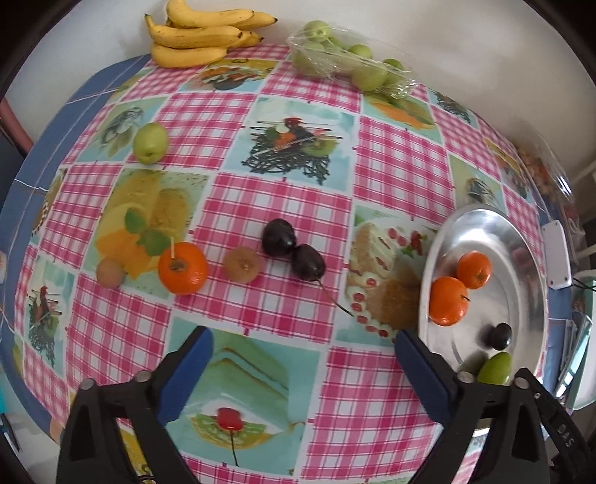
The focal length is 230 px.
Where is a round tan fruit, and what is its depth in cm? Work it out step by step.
Pixel: (243, 264)
Opposite edges: (228, 278), (255, 250)
Size in pixels = √((255 − 228)² + (278 − 250)²) = 39 px
Physical size ≈ 2.7 cm
Depth = focal length × physical size / size in pixels = 230 × 2.7 / 39 = 15.9 cm
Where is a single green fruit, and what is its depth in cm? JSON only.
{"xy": [150, 143], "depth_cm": 15.7}
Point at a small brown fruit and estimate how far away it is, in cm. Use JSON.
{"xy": [110, 273], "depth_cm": 13.6}
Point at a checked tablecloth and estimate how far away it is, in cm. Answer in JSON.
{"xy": [260, 208], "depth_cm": 18.3}
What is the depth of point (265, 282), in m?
0.17
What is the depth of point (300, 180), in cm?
19.4
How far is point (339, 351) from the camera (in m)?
0.16
